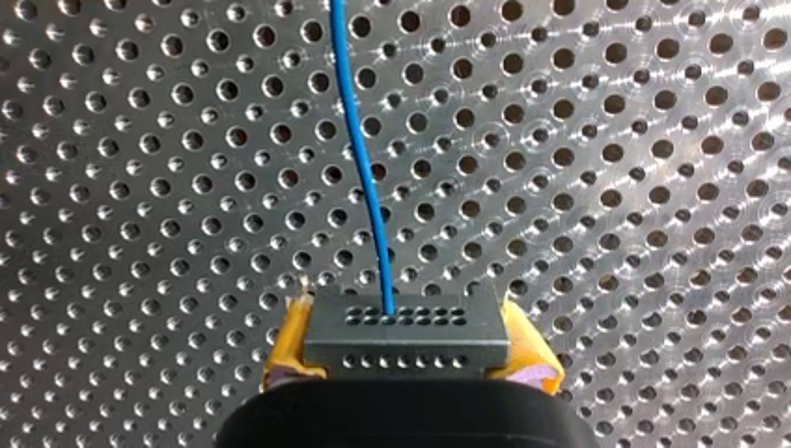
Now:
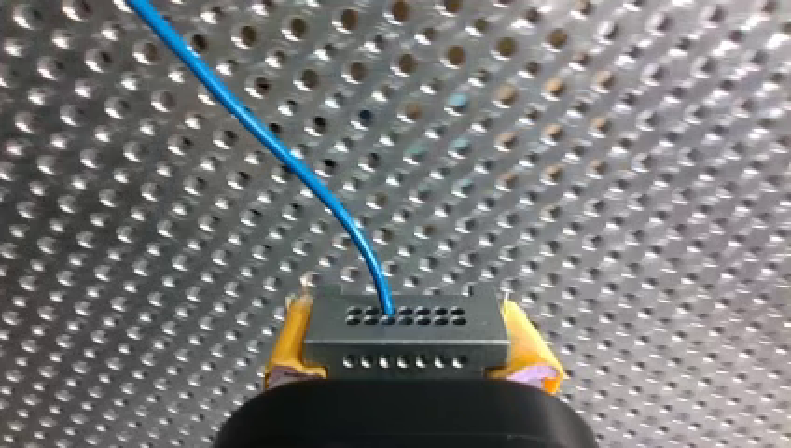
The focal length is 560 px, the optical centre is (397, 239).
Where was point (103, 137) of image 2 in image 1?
hidden
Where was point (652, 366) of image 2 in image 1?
out of view
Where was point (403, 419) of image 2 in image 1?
on the gripper
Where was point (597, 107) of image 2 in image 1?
out of view
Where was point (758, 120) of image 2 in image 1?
out of view
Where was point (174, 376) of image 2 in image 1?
out of view
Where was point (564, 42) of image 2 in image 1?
out of view
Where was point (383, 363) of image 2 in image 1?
moved
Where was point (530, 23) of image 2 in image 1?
out of view
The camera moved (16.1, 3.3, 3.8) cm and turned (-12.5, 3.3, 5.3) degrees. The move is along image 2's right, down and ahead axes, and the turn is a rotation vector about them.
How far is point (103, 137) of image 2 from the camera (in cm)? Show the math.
In image 1: hidden, so can't triangulate
Estimated depth ≈ 24.4 cm
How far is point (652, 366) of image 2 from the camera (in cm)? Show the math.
In image 1: out of view, so can't triangulate
Estimated depth ≈ 32.2 cm
